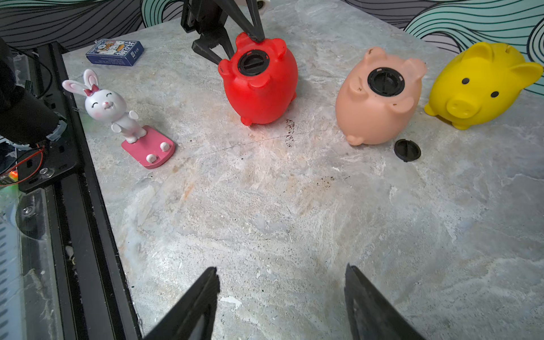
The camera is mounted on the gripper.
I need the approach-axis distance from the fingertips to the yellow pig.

8.6 inches.

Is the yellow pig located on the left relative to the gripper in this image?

Nope.

